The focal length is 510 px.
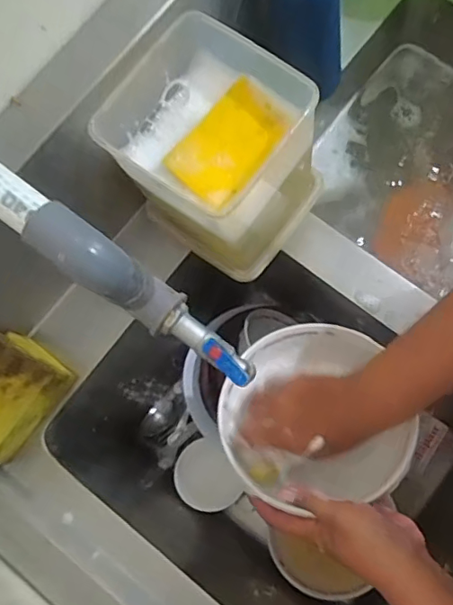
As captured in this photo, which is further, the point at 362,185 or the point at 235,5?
the point at 362,185

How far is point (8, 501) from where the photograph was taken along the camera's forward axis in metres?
0.51

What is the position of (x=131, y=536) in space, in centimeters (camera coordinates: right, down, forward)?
(-8.7, 22.2, 49.2)

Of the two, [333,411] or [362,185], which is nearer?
[333,411]

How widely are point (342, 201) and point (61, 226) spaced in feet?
1.48

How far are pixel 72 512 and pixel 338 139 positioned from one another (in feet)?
1.74

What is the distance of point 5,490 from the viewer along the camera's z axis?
1.692 feet

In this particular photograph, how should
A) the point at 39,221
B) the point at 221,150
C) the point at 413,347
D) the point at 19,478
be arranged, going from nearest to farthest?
the point at 39,221
the point at 413,347
the point at 221,150
the point at 19,478

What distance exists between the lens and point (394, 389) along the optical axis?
0.39 meters

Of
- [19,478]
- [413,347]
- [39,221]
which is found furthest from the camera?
[19,478]

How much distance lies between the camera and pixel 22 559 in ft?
1.62

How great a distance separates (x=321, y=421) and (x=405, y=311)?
167 millimetres

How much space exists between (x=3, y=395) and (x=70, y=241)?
0.818 feet

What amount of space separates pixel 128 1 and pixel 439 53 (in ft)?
1.43

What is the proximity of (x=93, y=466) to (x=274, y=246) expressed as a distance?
0.31 metres

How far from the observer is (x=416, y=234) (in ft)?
2.02

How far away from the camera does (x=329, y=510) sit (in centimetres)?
36.8

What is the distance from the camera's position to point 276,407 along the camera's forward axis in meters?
0.41

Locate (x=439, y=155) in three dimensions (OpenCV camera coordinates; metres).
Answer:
(0.281, -0.192, 0.647)

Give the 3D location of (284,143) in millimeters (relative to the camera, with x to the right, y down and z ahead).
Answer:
(50, -127, 417)

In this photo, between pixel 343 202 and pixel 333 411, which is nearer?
pixel 333 411

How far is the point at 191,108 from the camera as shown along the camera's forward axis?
48.3 cm

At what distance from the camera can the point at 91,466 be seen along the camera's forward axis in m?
0.58
